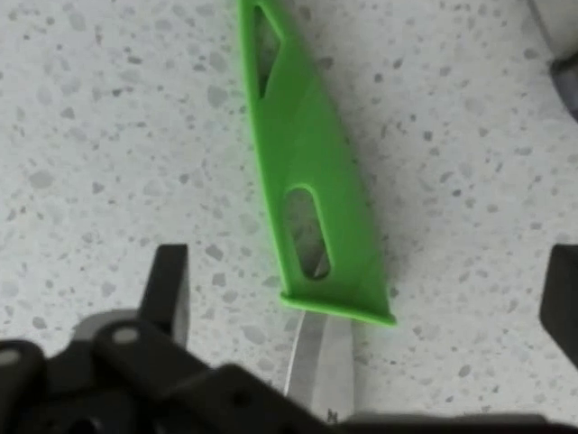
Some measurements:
Question: Work out how far the bright green sheath at (305, 136) is from the camera's viewpoint. Tell me briefly.
Answer: The depth is 168 millimeters.

Question: What distance is there between the bright green sheath at (305, 136) and the speckled counter at (64, 100)? Tell me briefly.
Answer: They're about 61 millimeters apart.

Question: Identify whichever of the speckled counter at (64, 100) and the surface at (162, 275) lies farther from the camera. Tell me briefly.
Answer: The speckled counter at (64, 100) is deeper.

Question: Range to the surface at (263, 148)? Tell me briefly.
Answer: About 167 millimeters from the camera.

Question: The surface at (385, 30) is how far from the surface at (286, 424)? Tell me briefly.
Answer: About 113 millimeters, straight-line.

Question: What's the camera's distance to the surface at (286, 424)? Tell me briefly.
Answer: 87 millimeters or so.

Question: Taking depth into account, what's the distance between the surface at (162, 275) and the surface at (263, 148)? Tell me briefly.
Answer: About 46 millimeters, straight-line.

Question: What's the range from the camera to the surface at (104, 63)? Tell me briefly.
Answer: Estimated at 161 millimeters.

